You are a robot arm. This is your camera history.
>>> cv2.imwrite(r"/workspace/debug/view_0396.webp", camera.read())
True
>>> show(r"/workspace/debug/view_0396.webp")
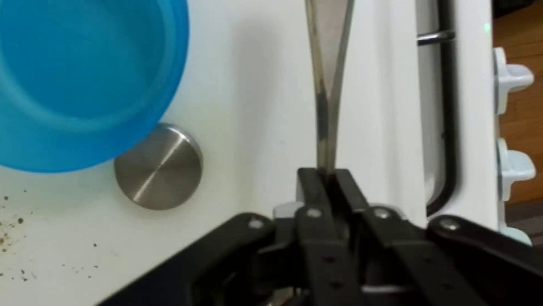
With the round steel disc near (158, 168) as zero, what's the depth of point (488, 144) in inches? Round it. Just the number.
3
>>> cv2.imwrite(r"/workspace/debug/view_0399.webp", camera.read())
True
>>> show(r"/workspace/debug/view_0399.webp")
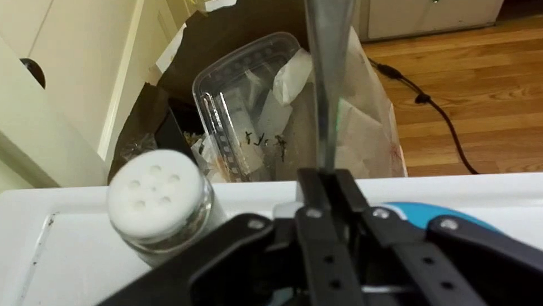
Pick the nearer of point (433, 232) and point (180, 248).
point (433, 232)
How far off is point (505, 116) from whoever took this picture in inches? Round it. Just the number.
55
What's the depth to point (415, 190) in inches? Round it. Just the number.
10
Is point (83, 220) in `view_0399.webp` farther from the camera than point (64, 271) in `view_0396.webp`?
Yes.
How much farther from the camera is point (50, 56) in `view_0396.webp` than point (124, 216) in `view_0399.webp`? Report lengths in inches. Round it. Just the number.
2
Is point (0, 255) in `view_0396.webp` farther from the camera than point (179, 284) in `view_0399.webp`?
Yes.
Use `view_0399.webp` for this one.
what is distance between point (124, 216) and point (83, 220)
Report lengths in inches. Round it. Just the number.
5
